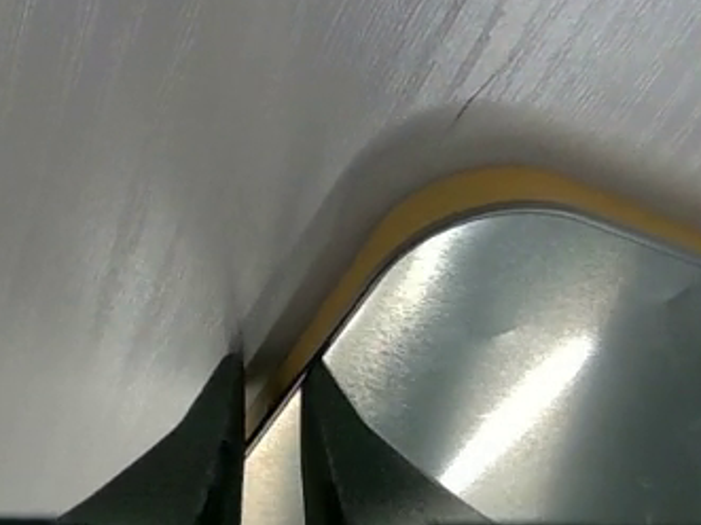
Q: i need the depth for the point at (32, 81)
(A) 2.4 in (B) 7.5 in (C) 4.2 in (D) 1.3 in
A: (C)
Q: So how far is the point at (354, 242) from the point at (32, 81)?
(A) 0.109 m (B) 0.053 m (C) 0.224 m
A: (B)
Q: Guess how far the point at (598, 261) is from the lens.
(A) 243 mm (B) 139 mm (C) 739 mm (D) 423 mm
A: (B)
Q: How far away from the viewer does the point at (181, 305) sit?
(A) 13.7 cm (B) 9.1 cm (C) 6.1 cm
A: (A)
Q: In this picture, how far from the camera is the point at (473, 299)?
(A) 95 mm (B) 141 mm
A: (B)
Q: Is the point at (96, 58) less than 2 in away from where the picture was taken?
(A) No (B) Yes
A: (A)
